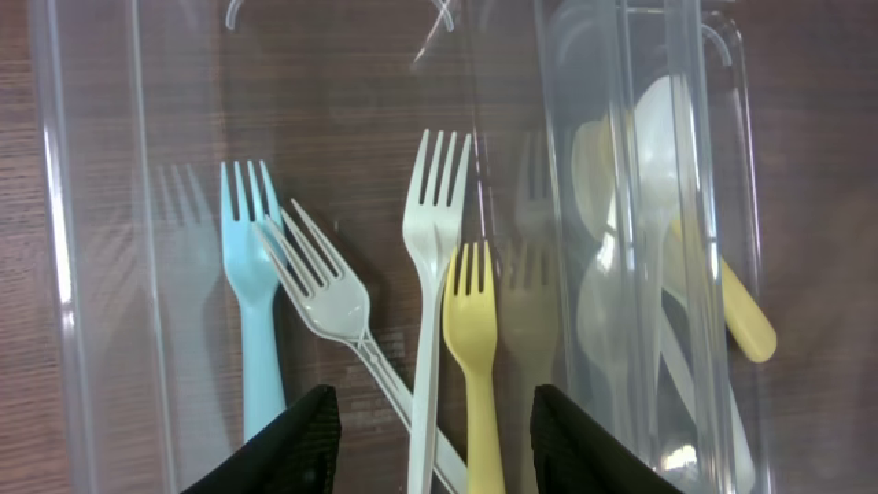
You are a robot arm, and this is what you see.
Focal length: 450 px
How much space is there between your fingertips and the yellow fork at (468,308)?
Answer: 10.7 centimetres
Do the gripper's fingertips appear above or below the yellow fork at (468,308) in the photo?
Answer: below
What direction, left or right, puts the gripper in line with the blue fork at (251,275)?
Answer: left
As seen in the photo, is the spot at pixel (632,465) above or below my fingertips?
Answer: below
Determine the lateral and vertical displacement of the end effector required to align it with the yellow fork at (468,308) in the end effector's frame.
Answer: right 1.3 centimetres, down 4.1 centimetres
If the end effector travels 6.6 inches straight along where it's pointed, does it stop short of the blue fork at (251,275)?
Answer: no
